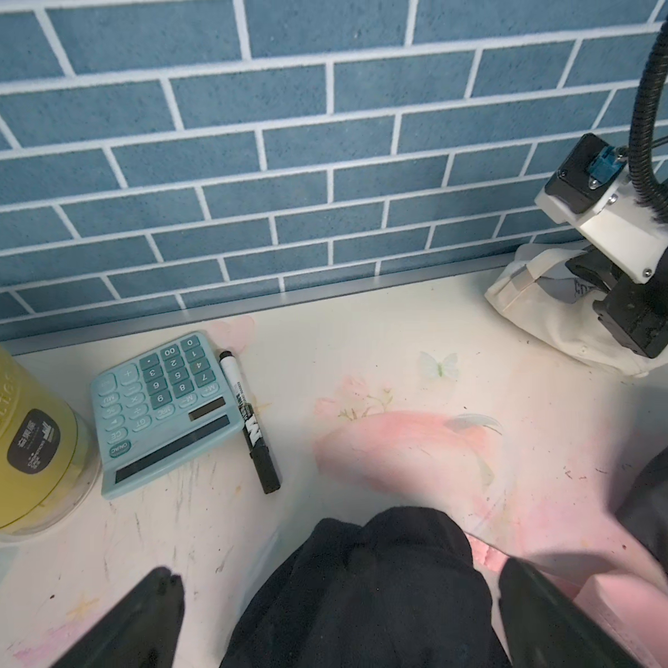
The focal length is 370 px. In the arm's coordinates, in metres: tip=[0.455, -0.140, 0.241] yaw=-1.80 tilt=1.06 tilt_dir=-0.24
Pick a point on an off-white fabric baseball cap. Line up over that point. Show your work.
Off-white fabric baseball cap: pixel (545, 324)
Spot straight below the gripper: (334, 597)
Error right in the picture ≈ 0.212 m
Error up in the picture ≈ 0.224 m
Picture right, in the arm's axes = (cos(yaw), sin(yaw)) = (cos(-1.80), sin(-1.80)) = (-0.227, -0.974)
Picture up, in the arm's axes = (-sin(yaw), cos(yaw)) = (0.974, -0.227)
Move = error right * picture right + error up * picture up = 0.212 * (-0.227, -0.974) + 0.224 * (0.974, -0.227) = (0.170, -0.257) m
New position = tip + move = (0.455, -0.140) + (0.170, -0.257) = (0.625, -0.397) m
Distance to move = sqrt(0.170^2 + (-0.257)^2) = 0.308 m
Already lined up (within 0.02 m)? 0.308 >= 0.02, so no
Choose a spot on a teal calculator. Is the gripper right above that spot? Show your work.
Teal calculator: pixel (166, 411)
Spot straight below the gripper: (334, 597)
Error right in the picture ≈ -0.153 m
Error up in the picture ≈ 0.142 m
Picture right, in the arm's axes = (cos(yaw), sin(yaw)) = (cos(-1.80), sin(-1.80)) = (-0.227, -0.974)
Picture up, in the arm's axes = (-sin(yaw), cos(yaw)) = (0.974, -0.227)
Move = error right * picture right + error up * picture up = -0.153 * (-0.227, -0.974) + 0.142 * (0.974, -0.227) = (0.173, 0.117) m
New position = tip + move = (0.455, -0.140) + (0.173, 0.117) = (0.628, -0.023) m
Distance to move = sqrt(0.173^2 + 0.117^2) = 0.209 m
Lined up (within 0.02 m)? 0.209 >= 0.02, so no
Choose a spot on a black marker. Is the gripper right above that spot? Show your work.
Black marker: pixel (247, 425)
Spot straight below the gripper: (334, 597)
Error right in the picture ≈ -0.081 m
Error up in the picture ≈ 0.134 m
Picture right, in the arm's axes = (cos(yaw), sin(yaw)) = (cos(-1.80), sin(-1.80)) = (-0.227, -0.974)
Picture up, in the arm's axes = (-sin(yaw), cos(yaw)) = (0.974, -0.227)
Move = error right * picture right + error up * picture up = -0.081 * (-0.227, -0.974) + 0.134 * (0.974, -0.227) = (0.149, 0.048) m
New position = tip + move = (0.455, -0.140) + (0.149, 0.048) = (0.604, -0.092) m
Distance to move = sqrt(0.149^2 + 0.048^2) = 0.157 m
Lined up (within 0.02 m)? 0.157 >= 0.02, so no
